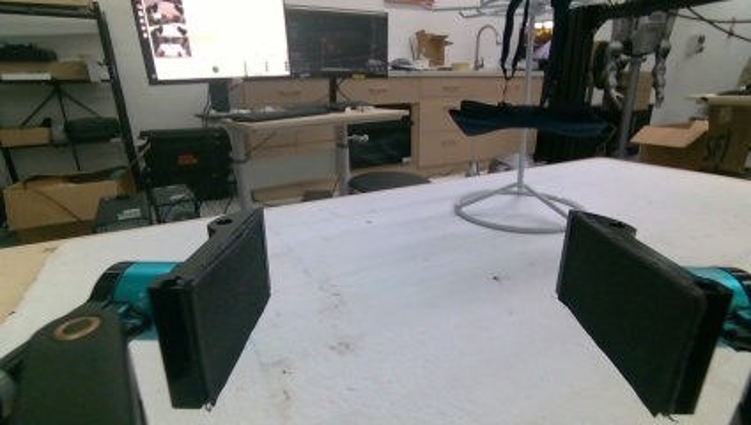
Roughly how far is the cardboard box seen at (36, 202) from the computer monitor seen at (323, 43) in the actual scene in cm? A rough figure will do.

About 174 cm.

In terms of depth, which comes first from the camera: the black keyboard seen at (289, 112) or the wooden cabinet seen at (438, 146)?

The black keyboard.

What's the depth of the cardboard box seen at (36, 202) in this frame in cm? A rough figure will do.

About 203 cm.

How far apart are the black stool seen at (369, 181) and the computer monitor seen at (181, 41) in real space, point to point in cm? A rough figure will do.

About 90 cm.

